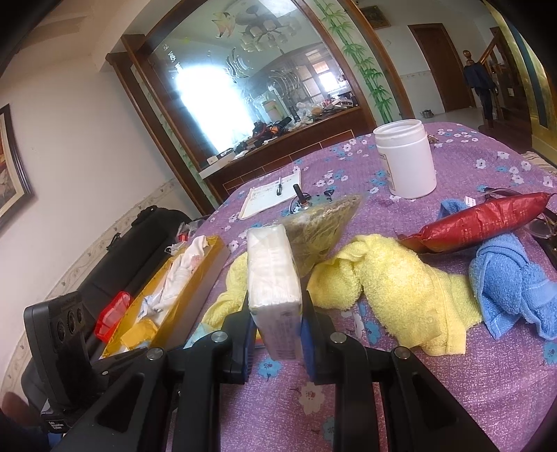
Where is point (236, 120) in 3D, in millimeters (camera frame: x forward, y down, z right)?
(1402, -890, -284)

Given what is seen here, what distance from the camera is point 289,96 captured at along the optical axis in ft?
3.801

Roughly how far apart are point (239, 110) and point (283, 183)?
109.7 cm

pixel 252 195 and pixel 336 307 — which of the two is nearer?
pixel 336 307

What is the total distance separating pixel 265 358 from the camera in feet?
0.613

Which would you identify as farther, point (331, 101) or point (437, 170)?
point (331, 101)

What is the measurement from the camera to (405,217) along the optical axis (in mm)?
249

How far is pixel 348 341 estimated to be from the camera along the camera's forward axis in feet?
0.237

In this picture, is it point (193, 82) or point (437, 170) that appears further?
point (193, 82)

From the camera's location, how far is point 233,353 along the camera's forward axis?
0.072 meters

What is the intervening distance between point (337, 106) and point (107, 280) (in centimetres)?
172.0

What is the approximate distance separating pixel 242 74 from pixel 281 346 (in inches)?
61.98

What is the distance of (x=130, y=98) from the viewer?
4.056 feet

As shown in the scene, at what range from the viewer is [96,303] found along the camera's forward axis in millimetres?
873

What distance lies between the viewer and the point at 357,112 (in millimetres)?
980

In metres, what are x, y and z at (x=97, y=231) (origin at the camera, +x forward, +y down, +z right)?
(1.153, -0.064, -1.284)

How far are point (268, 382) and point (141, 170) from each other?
77.21 inches

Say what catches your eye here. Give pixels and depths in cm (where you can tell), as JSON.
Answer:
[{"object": "white jar", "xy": [406, 160], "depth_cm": 24.3}, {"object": "red packet", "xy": [480, 223]}, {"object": "blue towel", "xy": [515, 278]}]
